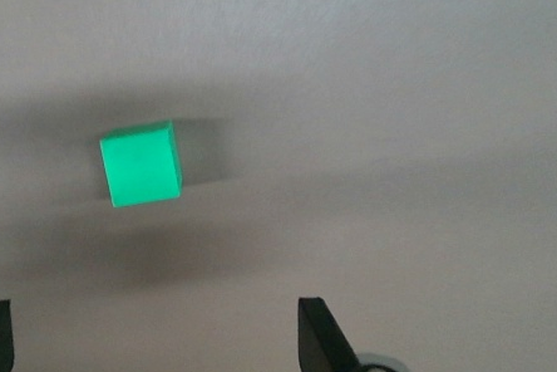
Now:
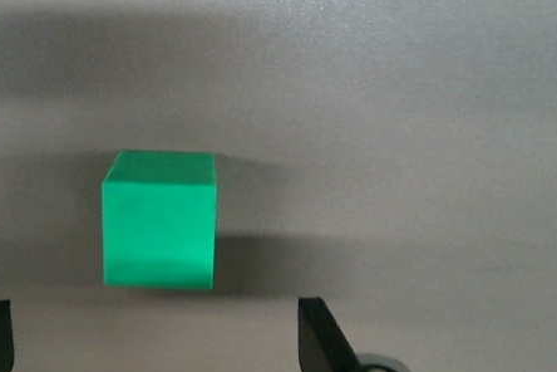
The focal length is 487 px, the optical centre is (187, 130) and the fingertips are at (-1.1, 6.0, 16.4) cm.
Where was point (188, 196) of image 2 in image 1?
[153, 138]
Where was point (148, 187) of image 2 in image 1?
[126, 138]
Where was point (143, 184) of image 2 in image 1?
[125, 137]
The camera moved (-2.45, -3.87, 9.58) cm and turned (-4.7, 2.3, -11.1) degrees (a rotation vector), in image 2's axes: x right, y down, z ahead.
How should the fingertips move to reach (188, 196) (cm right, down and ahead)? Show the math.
Same point in image 1: (153, 138)
Lens distortion: small
With the camera's turn undone = (153, 138) rotated by (4.7, -2.3, 11.1) degrees = (136, 90)
Parallax in y = 90 − 196 = -106 px
Pixels from centre = 90 − 130 = -40 px
Depth = (focal length × move down − pixels from centre × move ahead) ÷ parallax = (487 × (-3.87) − (-40) × 9.58) ÷ (-106) = (-1884.69 − (-383.2)) ÷ (-106) = -1501.49 ÷ (-106) = 14.2 cm
Right of the camera = (x − centre x) × depth ÷ focal length = (188 − 187) × 14.2 ÷ 487 = 0.0 cm
Down from the camera = (y − centre y) × depth ÷ focal length = (196 − 130) × 14.2 ÷ 487 = 1.9 cm
From the fingertips = (right, down, depth) − fingertips = (0.0, 1.9, 14.2) − (-1.1, 6.0, 16.4) = (1.1, -4.1, -2.2) cm
Between the fingers? no
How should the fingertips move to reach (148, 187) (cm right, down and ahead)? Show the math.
Same point in image 1: (126, 138)
Lens distortion: small
With the camera's turn undone = (126, 138) rotated by (4.7, -2.3, 11.1) degrees = (109, 84)
Parallax in y = 84 − 187 = -103 px
Pixels from centre = 84 − 130 = -46 px
Depth = (focal length × move down − pixels from centre × move ahead) ÷ parallax = (487 × (-3.87) − (-46) × 9.58) ÷ (-103) = (-1884.69 − (-440.68)) ÷ (-103) = -1444.01 ÷ (-103) = 14.0 cm
Right of the camera = (x − centre x) × depth ÷ focal length = (148 − 187) × 14.0 ÷ 487 = -1.1 cm
Down from the camera = (y − centre y) × depth ÷ focal length = (187 − 130) × 14.0 ÷ 487 = 1.6 cm
From the fingertips = (right, down, depth) − fingertips = (-1.1, 1.6, 14.0) − (-1.1, 6.0, 16.4) = (0.0, -4.4, -2.4) cm
Between the fingers? no
